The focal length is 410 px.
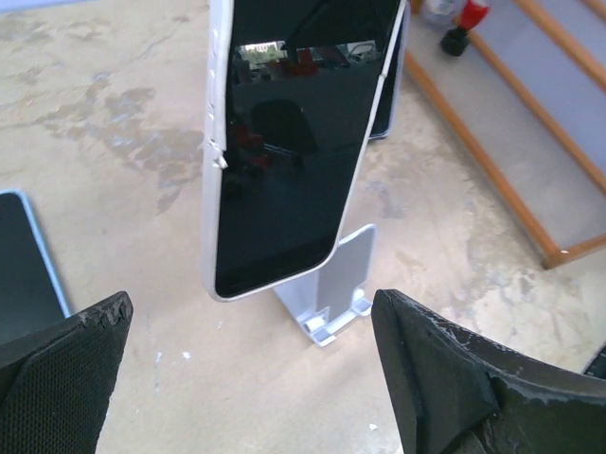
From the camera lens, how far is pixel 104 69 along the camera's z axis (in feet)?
1.518

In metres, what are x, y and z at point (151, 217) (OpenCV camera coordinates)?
(-0.145, -0.009, 0.381)

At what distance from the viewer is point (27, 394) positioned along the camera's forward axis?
8.3 cm

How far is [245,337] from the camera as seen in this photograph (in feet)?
1.139

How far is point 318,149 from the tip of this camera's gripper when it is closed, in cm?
6.1

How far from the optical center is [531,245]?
502 millimetres

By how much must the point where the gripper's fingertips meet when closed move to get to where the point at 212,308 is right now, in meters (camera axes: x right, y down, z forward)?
(-0.063, 0.045, 0.205)

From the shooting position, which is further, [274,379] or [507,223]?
[507,223]

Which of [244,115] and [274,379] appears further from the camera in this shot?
[274,379]

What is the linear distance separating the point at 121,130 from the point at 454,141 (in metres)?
0.424

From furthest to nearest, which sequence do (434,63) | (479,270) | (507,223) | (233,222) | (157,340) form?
1. (434,63)
2. (507,223)
3. (479,270)
4. (157,340)
5. (233,222)

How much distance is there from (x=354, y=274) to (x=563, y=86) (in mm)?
535

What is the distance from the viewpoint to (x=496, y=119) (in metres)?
0.611

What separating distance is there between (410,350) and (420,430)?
0.022m

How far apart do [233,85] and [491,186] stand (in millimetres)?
492

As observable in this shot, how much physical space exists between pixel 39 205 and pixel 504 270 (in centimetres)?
48.5

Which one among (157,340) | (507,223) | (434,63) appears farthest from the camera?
(434,63)

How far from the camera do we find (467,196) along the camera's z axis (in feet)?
1.691

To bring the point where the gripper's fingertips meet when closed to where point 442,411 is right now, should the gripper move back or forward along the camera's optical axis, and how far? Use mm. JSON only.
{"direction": "back", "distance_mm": 47}

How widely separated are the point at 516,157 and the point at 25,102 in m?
0.611

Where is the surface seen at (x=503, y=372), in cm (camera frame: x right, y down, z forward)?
(3.8, 2.7, 7.8)

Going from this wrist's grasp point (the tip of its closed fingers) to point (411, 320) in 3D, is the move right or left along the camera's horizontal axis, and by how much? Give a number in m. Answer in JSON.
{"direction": "right", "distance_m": 0.048}

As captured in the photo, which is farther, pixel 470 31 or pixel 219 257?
pixel 470 31

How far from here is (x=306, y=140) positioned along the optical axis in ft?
0.497

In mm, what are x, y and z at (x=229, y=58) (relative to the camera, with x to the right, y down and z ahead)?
(-22, -50, 118)

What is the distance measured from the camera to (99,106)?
1.421ft

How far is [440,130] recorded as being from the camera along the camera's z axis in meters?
0.571
